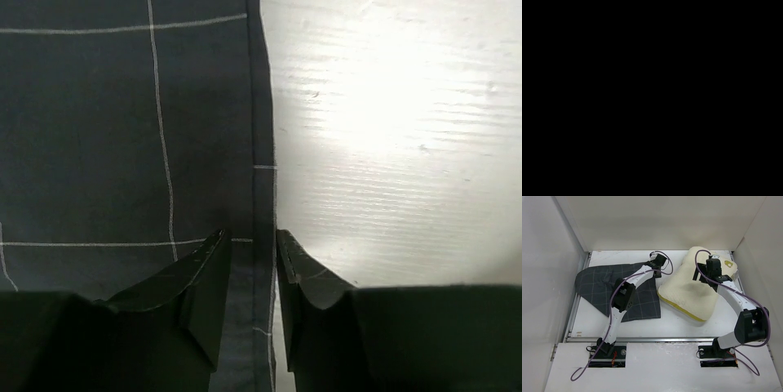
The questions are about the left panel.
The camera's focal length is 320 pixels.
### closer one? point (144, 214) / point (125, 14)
point (125, 14)

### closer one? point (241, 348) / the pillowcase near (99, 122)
pillowcase near (99, 122)

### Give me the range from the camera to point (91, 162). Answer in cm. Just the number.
13.6

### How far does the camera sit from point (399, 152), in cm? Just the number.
14.2

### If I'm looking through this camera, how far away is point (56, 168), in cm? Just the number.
13.7

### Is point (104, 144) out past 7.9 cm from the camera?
yes

